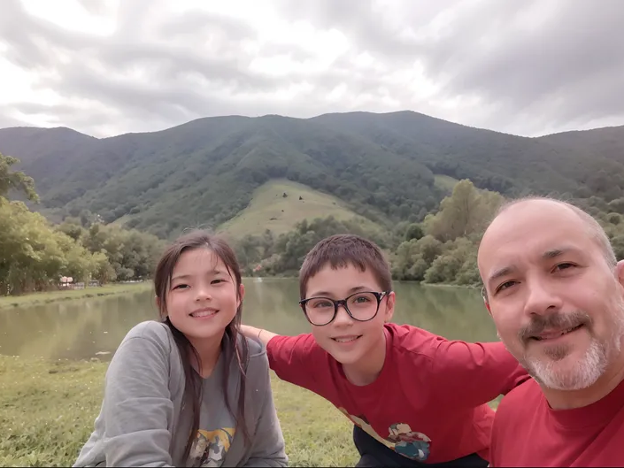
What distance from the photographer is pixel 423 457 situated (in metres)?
2.30

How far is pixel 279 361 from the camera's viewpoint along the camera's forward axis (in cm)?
253

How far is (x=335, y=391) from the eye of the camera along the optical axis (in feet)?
7.75

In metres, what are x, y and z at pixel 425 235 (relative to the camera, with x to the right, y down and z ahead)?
(13.70, 0.23, 50.23)

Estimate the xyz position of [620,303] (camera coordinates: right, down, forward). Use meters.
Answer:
(1.00, 0.23, 1.35)

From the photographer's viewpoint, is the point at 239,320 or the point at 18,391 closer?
the point at 239,320

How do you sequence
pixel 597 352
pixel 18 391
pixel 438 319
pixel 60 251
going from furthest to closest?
pixel 60 251 → pixel 438 319 → pixel 18 391 → pixel 597 352

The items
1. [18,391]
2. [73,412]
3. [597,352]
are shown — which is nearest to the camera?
[597,352]

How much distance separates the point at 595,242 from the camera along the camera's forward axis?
4.60ft

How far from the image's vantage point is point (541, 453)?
135cm

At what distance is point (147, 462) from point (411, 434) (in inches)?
56.6

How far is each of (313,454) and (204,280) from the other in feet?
10.1

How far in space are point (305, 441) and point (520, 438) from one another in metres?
3.77

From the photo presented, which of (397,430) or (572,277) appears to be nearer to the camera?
(572,277)

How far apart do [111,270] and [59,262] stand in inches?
479

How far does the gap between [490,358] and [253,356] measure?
3.80 feet

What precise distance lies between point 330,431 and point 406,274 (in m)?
40.6

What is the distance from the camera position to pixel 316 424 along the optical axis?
18.6 feet

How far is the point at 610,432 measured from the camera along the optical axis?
122 centimetres

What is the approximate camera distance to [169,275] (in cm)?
212

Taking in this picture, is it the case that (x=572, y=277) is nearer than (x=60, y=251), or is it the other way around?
(x=572, y=277)

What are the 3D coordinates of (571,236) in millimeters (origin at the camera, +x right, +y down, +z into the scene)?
(859, 9, 1379)

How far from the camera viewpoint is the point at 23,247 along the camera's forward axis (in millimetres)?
26854
